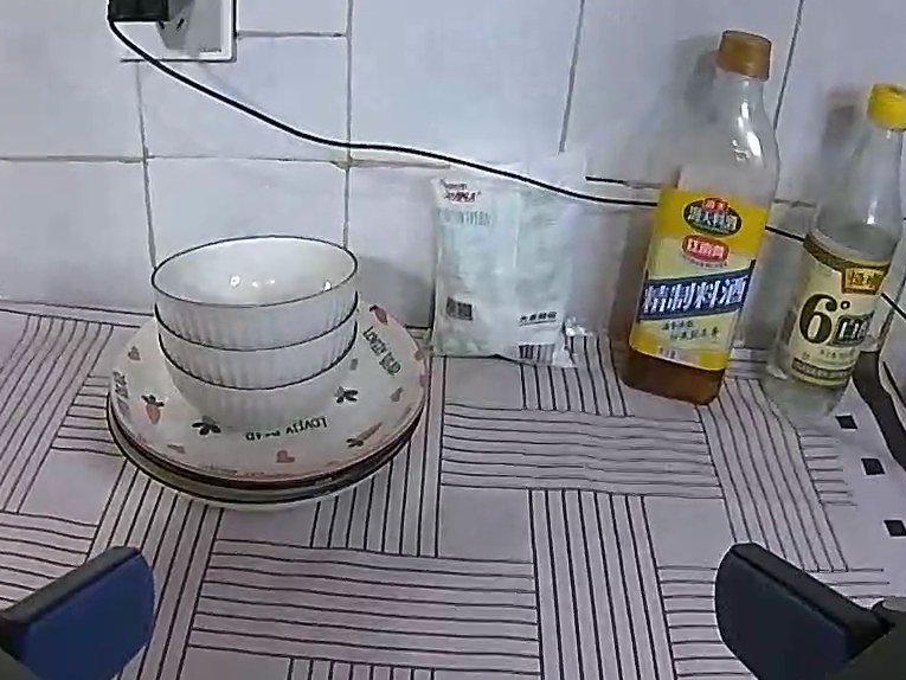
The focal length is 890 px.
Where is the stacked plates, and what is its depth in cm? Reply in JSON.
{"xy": [269, 436], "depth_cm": 47.2}
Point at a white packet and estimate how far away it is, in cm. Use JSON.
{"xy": [502, 258], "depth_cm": 57.2}
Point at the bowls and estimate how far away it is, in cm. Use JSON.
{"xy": [257, 312], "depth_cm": 43.1}
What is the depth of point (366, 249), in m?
0.62
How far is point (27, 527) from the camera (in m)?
0.46
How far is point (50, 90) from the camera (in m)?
0.56
